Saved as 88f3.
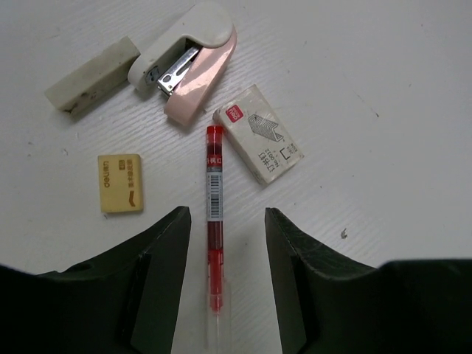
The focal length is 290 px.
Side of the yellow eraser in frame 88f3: left.
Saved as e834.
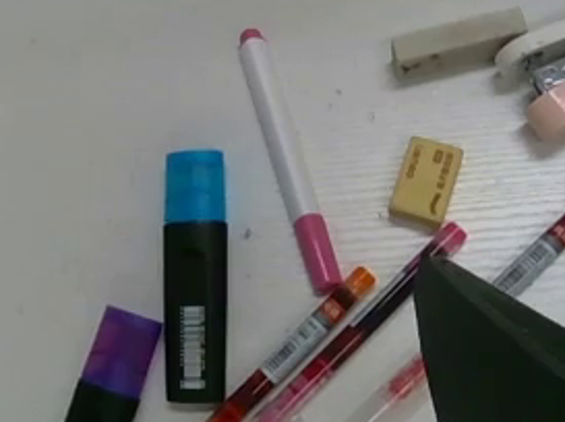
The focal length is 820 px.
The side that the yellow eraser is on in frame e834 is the right.
